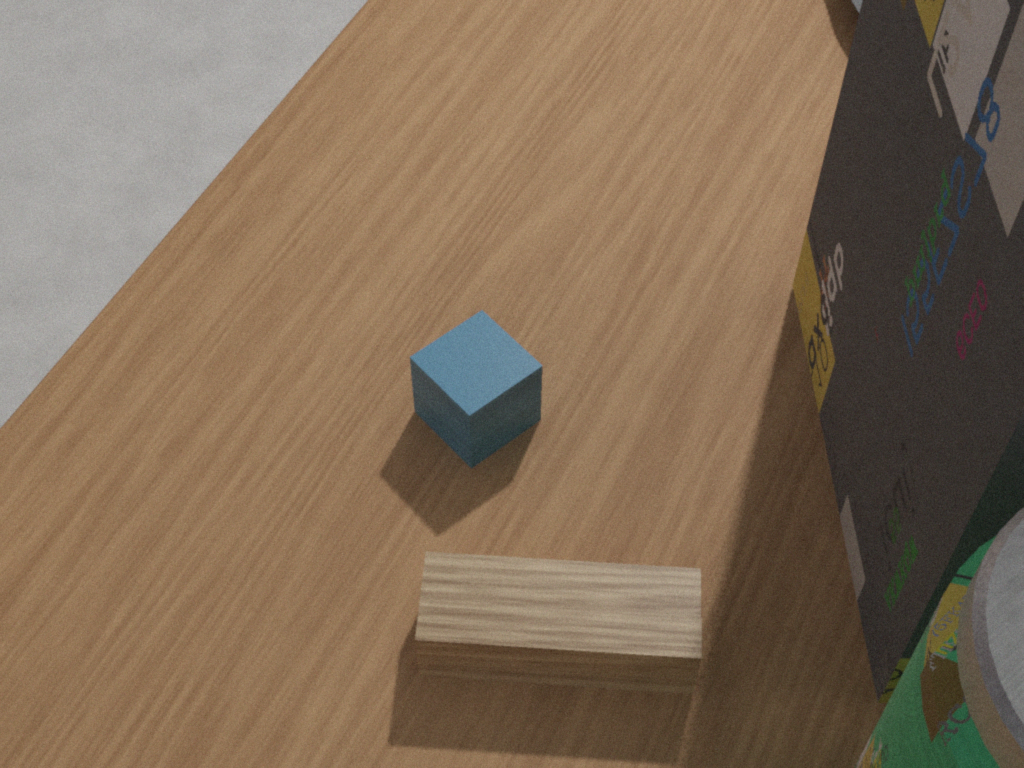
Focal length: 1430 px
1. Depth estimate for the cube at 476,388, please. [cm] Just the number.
43.1
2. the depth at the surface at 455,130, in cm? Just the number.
53.9
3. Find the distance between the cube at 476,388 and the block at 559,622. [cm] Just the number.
7.9
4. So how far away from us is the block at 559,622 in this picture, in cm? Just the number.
39.1
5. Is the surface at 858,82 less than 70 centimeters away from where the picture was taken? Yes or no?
yes
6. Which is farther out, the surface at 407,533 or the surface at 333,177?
surface at 333,177
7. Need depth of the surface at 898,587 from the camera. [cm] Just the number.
37.7
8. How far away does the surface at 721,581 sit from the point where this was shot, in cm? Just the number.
42.5
